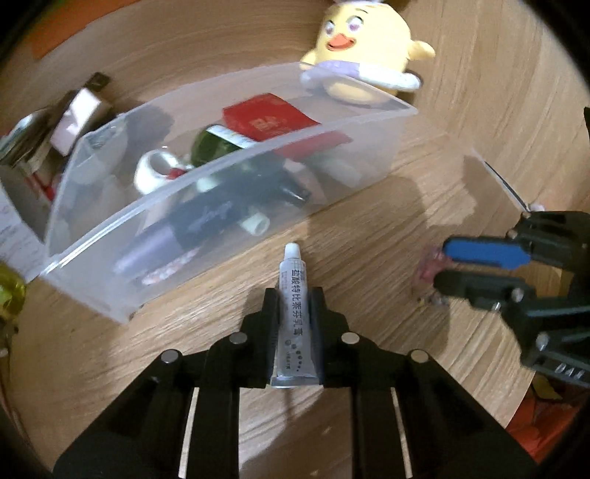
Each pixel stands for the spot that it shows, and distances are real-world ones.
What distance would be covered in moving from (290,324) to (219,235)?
0.206 feet

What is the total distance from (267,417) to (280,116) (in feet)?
0.726

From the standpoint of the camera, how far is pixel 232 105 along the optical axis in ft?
0.624

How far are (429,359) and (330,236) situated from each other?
110 mm

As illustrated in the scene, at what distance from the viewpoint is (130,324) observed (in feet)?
0.387

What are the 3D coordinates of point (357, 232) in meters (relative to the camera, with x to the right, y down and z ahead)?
(0.046, -0.005, 0.163)

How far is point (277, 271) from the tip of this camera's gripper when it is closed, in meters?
0.023

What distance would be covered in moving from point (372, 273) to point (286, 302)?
6.4 cm

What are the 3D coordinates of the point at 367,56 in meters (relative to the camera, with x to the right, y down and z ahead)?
(0.090, -0.226, 0.201)

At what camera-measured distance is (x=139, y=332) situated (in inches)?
4.55

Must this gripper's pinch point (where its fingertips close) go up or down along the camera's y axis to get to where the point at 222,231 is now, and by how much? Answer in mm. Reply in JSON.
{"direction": "up", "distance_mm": 39}

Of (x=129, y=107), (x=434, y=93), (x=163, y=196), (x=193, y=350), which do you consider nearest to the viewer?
(x=163, y=196)

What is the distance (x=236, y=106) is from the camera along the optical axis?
0.189m

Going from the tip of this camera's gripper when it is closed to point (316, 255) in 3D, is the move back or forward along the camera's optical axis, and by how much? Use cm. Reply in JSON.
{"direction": "forward", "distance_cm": 2.1}

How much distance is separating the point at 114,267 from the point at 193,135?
176 mm

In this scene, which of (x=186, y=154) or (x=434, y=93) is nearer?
(x=186, y=154)

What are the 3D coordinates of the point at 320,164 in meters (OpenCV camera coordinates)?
(0.015, -0.044, 0.129)

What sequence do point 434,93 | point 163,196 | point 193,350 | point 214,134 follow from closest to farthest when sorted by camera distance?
1. point 163,196
2. point 193,350
3. point 214,134
4. point 434,93

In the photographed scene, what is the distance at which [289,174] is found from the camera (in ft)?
0.393

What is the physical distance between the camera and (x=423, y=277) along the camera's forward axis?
11.5cm

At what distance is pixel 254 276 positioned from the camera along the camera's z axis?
0.467ft

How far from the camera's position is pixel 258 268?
0.146m

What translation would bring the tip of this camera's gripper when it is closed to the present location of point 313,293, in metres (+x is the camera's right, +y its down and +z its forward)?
(0.010, -0.007, -0.018)

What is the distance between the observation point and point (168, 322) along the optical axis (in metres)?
0.122

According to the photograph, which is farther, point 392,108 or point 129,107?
point 129,107

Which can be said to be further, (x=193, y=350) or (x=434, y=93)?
(x=434, y=93)

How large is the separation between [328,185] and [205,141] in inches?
3.71
